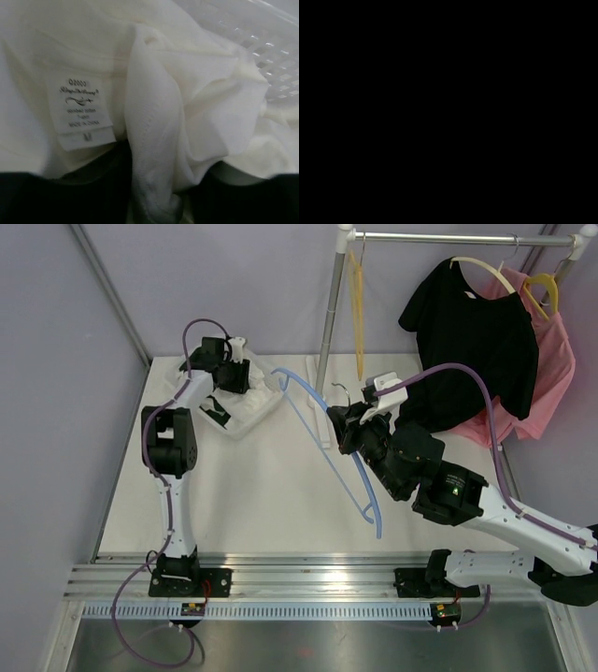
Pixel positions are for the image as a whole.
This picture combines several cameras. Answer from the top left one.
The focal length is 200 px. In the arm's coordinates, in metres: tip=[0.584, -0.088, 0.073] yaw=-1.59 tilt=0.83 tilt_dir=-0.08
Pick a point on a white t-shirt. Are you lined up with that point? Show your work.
White t-shirt: at (167, 92)
Where the gripper would land if lowered vertically: (160, 139)
Gap right in the image: about -0.001 m
Gap up in the image: about 0.031 m
Image right, in the arm's axes = (cos(yaw), sin(yaw)) = (cos(-1.59), sin(-1.59)) = (-0.019, -1.000)
Image up, in the arm's axes = (-sin(yaw), cos(yaw)) = (1.000, -0.019)
Move = gap right * image right + gap up * image up = -0.001 * (-0.019, -1.000) + 0.031 * (1.000, -0.019) = (0.031, 0.000) m
Goal = tip + move = (0.584, -0.088) + (0.031, 0.000) = (0.615, -0.088) m
Distance to move = sqrt(0.031^2 + 0.000^2) = 0.031 m
Lined up (within 0.02 m)? 0.031 >= 0.02, so no
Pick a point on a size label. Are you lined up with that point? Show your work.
Size label: at (83, 113)
Where the gripper would land if lowered vertically: (160, 139)
Gap right in the image: about -0.042 m
Gap up in the image: about 0.021 m
Image right, in the arm's axes = (cos(yaw), sin(yaw)) = (cos(-1.59), sin(-1.59)) = (-0.019, -1.000)
Image up, in the arm's axes = (-sin(yaw), cos(yaw)) = (1.000, -0.019)
Move = gap right * image right + gap up * image up = -0.042 * (-0.019, -1.000) + 0.021 * (1.000, -0.019) = (0.022, 0.042) m
Goal = tip + move = (0.584, -0.088) + (0.022, 0.042) = (0.606, -0.046) m
Distance to move = sqrt(0.022^2 + 0.042^2) = 0.047 m
Lined up (within 0.02 m)? 0.047 >= 0.02, so no
